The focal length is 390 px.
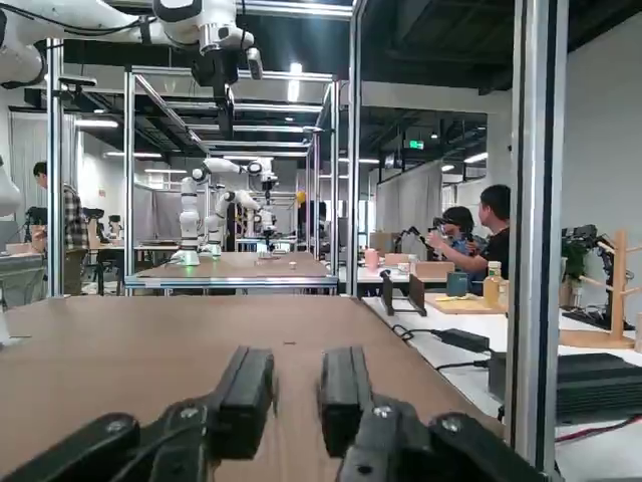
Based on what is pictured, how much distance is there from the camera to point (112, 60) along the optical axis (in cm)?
475.7

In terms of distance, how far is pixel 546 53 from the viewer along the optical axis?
429 millimetres

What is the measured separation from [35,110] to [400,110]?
5269 millimetres

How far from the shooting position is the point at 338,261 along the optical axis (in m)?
2.438

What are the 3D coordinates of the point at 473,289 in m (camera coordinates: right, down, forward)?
(0.697, 0.208, 1.802)

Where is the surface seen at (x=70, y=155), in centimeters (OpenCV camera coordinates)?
(-395.7, -140.4, 600.6)

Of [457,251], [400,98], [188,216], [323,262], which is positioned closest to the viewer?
[457,251]

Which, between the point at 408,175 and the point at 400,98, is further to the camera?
the point at 408,175

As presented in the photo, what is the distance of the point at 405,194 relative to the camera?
6.643m

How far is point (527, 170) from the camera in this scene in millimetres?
438

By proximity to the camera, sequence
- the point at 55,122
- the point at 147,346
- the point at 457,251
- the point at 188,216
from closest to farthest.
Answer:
the point at 147,346 → the point at 55,122 → the point at 457,251 → the point at 188,216

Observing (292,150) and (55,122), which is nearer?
(55,122)

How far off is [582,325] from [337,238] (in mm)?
1408

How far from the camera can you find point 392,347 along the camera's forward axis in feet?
2.998

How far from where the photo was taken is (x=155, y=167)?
20.907 ft

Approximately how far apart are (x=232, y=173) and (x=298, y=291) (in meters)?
1.316

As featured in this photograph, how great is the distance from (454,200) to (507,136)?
4.845 ft

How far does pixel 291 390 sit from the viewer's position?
2.194 feet

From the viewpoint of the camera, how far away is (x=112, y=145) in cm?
661.5

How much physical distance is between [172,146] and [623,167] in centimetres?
616.7

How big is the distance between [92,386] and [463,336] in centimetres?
79.2

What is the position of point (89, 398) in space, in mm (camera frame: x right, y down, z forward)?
(-380, 249, 624)
